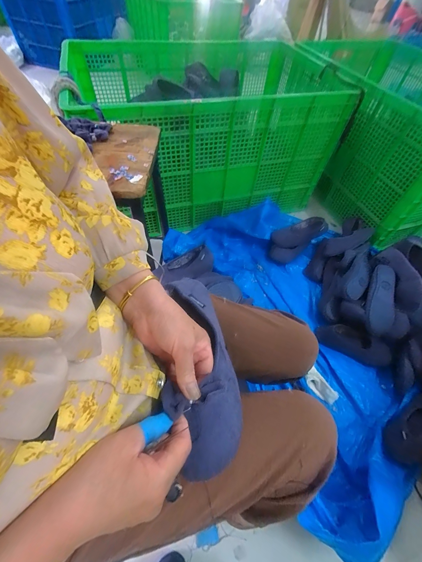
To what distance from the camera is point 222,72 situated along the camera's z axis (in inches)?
47.94

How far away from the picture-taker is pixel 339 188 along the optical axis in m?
1.253

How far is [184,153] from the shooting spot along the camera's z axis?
0.864 m

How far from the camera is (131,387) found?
0.852ft

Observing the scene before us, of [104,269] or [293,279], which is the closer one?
[104,269]

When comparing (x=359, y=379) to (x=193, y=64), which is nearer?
(x=359, y=379)

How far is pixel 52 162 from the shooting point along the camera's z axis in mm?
224

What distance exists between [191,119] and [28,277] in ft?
2.699

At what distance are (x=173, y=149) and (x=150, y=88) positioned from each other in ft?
1.528

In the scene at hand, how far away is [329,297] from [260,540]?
74.8 cm

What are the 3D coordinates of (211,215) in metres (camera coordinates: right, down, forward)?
(0.001, -0.317, 1.150)

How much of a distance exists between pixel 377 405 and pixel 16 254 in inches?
39.50

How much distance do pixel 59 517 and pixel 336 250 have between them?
1.118 meters

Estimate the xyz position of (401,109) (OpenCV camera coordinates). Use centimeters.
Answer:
(71.4, -64.4, 89.9)

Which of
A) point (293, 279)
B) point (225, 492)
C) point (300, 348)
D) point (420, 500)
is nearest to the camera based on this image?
point (225, 492)

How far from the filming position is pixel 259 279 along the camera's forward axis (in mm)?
1030

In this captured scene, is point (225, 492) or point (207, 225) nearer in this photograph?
point (225, 492)

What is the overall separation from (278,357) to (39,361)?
32.3 cm

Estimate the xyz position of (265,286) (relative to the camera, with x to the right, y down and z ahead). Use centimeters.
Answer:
(23.2, 2.4, 101.6)

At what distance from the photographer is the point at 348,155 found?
1176 mm

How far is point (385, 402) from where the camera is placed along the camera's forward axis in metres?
0.780

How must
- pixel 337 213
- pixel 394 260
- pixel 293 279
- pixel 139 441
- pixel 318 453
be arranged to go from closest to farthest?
pixel 139 441 → pixel 318 453 → pixel 394 260 → pixel 293 279 → pixel 337 213

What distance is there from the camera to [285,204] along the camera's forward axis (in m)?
1.276
